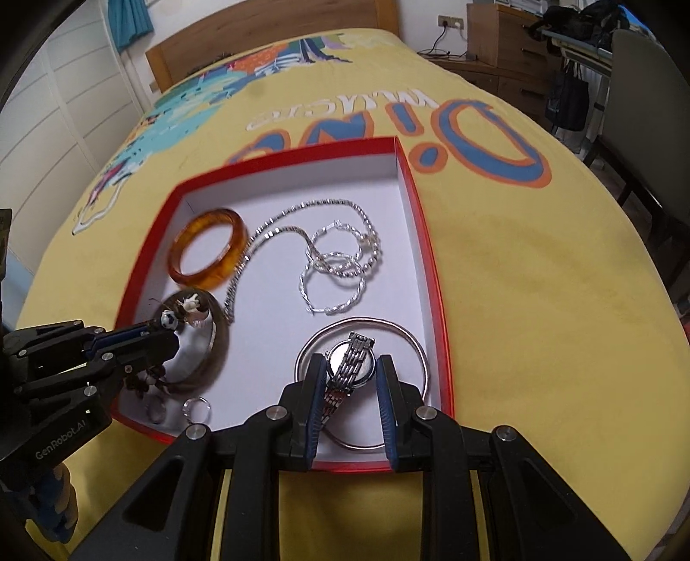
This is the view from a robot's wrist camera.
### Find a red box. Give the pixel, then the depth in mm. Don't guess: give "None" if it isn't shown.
(424,258), 129 millimetres

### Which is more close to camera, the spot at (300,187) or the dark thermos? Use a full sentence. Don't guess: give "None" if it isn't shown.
None

